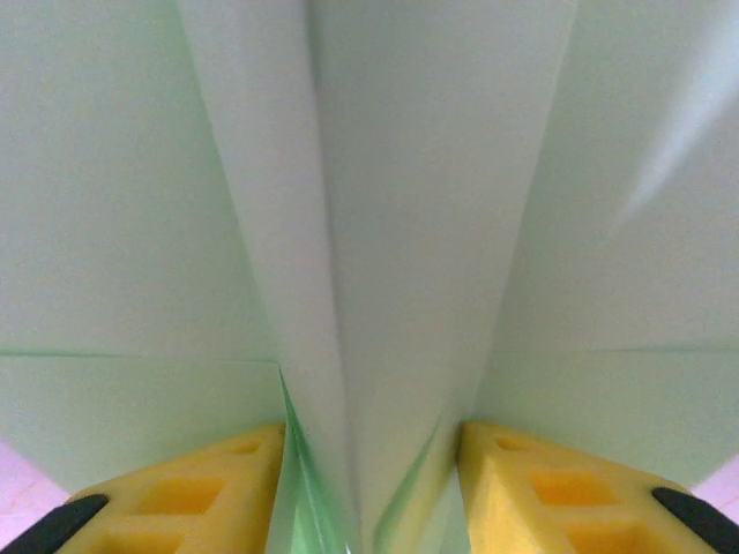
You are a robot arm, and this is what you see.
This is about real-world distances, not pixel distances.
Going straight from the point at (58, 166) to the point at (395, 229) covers 58 mm.
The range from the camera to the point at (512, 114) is 74 mm.
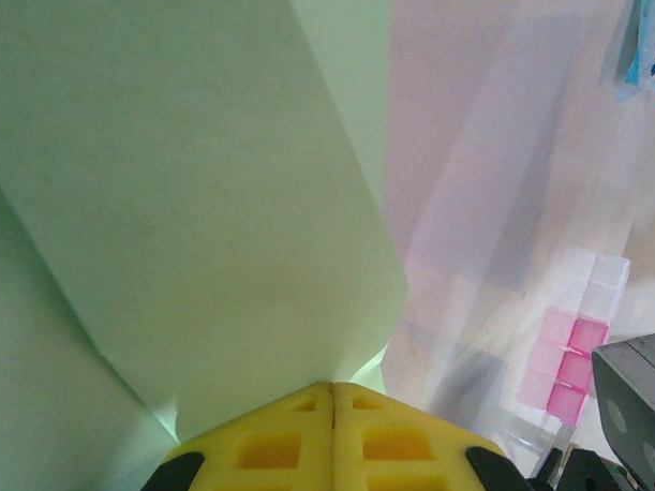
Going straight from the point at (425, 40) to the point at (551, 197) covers 140 mm.
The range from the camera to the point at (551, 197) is 200 mm.
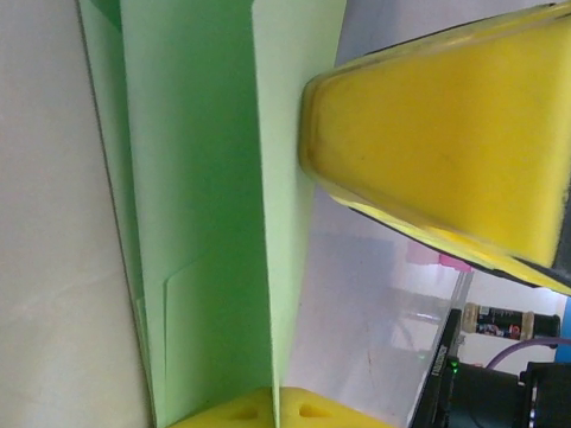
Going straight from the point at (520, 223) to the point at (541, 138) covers 12 mm.
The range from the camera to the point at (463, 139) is 67 mm.
